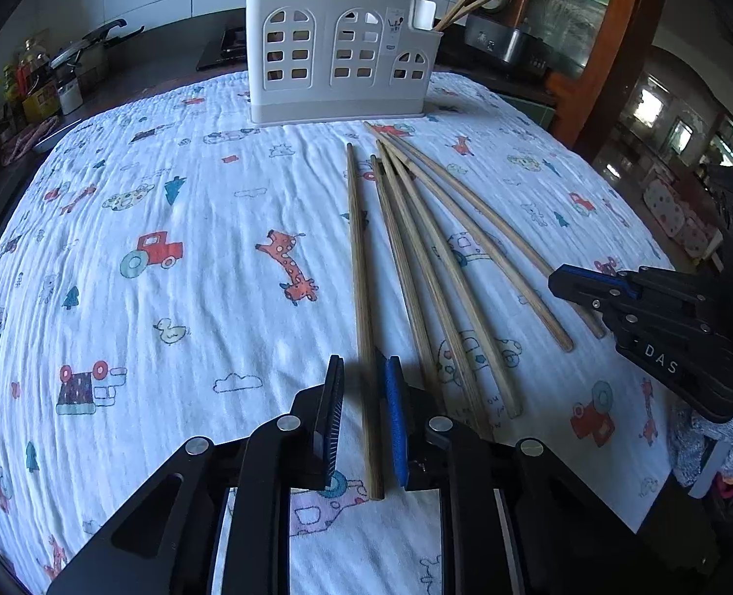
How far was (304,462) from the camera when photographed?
0.069m

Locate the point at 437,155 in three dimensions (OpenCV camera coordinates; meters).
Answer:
(0.063, -0.124, 0.240)

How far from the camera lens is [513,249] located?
0.617 ft

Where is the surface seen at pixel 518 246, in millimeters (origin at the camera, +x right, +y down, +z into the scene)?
(106, -35, 190)

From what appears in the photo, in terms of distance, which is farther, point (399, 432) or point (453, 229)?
point (453, 229)

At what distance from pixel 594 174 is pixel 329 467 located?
0.468m

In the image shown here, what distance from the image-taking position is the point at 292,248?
0.163 metres

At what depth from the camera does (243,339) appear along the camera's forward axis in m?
0.131

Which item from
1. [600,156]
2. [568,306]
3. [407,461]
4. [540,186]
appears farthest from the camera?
[600,156]

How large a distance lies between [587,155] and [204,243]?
135.3cm

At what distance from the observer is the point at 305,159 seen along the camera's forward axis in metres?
0.212

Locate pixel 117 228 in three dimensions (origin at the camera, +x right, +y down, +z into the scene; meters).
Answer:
(-0.176, -0.047, 0.155)

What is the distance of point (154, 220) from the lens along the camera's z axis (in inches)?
6.41

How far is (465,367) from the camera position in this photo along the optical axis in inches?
5.20

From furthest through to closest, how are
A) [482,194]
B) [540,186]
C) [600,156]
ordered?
[600,156]
[540,186]
[482,194]

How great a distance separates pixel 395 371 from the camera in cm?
10.9

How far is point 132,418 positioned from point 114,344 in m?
0.043

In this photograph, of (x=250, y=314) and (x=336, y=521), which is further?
(x=250, y=314)

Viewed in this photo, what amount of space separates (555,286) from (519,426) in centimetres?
9.5

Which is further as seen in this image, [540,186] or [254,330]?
[540,186]

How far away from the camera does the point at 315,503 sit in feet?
0.319

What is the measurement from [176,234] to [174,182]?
0.206 feet

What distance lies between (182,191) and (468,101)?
42.1 centimetres
